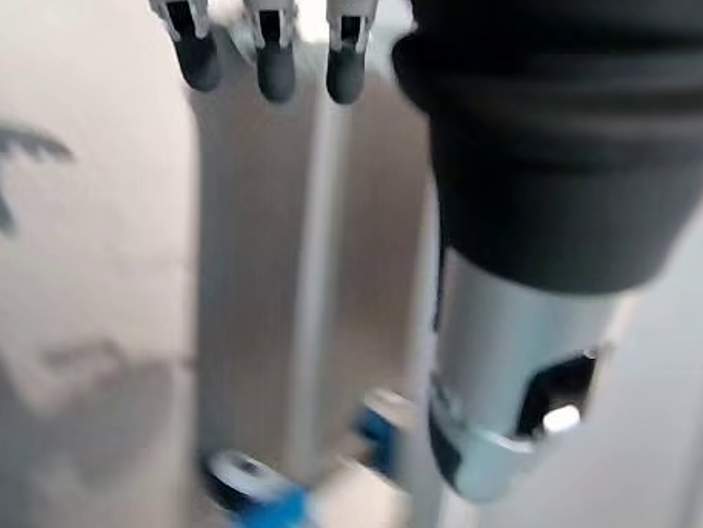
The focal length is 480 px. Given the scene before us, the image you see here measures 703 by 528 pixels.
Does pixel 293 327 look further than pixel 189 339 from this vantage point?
Yes

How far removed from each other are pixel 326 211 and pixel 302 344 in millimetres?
243

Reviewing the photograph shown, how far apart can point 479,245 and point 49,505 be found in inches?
31.20

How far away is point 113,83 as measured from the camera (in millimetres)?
555

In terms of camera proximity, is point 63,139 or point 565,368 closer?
point 565,368

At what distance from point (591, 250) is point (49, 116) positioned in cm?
61.2

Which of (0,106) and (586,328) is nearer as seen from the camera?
(586,328)

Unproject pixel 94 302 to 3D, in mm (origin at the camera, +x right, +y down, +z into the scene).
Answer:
(-340, 50, 618)

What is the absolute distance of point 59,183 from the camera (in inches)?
21.69

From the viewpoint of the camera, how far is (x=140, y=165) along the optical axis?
60.7cm

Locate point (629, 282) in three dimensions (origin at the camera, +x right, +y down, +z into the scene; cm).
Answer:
(4.0, 0.3, 7.1)

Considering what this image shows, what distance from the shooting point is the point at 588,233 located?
0.065 metres

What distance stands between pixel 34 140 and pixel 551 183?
61.2 centimetres

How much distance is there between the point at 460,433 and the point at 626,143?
6.3 centimetres

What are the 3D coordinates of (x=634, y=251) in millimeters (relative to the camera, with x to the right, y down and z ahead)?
(38, -2, 67)

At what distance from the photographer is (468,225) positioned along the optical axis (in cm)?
7.3

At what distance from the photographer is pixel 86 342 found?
0.625 meters

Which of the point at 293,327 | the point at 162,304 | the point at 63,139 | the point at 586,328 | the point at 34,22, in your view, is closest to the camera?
the point at 586,328

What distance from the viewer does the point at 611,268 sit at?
0.225 ft

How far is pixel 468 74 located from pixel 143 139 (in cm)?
62.4

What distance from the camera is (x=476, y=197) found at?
70 millimetres

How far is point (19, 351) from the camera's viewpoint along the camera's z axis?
57.4 cm

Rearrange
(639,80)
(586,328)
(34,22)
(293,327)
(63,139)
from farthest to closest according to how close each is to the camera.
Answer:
1. (293,327)
2. (63,139)
3. (34,22)
4. (586,328)
5. (639,80)
